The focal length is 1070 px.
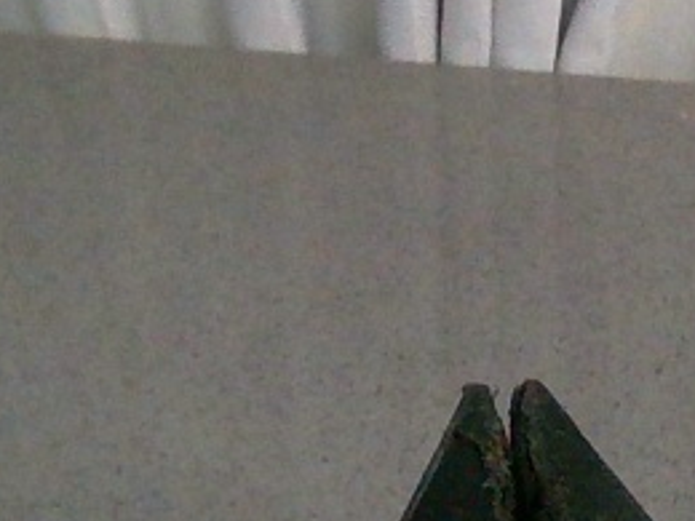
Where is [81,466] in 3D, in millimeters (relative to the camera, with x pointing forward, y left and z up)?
(416, 100, -77)

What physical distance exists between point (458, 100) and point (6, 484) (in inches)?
13.23

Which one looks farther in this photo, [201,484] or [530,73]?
[530,73]

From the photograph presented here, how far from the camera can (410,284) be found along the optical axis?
48.9 cm

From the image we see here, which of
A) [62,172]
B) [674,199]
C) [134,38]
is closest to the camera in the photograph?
[674,199]

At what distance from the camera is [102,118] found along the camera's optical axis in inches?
25.05

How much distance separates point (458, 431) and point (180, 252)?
441mm

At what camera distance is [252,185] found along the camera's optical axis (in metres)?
0.56

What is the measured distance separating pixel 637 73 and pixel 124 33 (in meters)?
0.35

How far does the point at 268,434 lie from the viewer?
42.2 centimetres

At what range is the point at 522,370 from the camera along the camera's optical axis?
0.44 metres

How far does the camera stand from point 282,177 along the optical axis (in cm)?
57.0

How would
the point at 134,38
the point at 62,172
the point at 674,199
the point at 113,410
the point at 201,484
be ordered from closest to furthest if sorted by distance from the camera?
the point at 201,484 → the point at 113,410 → the point at 674,199 → the point at 62,172 → the point at 134,38

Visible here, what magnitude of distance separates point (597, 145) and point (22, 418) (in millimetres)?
320

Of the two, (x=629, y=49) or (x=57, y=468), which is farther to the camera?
(x=629, y=49)

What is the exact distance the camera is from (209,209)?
551 millimetres

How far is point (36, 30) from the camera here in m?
0.75

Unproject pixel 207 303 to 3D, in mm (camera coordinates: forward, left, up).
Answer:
(489, 63, -18)

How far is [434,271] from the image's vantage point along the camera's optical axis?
49.6 centimetres

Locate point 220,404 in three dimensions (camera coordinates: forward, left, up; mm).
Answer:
(436, 50, -57)

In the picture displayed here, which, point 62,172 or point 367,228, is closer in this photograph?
point 367,228

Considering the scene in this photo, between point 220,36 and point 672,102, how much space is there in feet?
0.99

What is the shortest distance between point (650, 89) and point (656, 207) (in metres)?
0.12
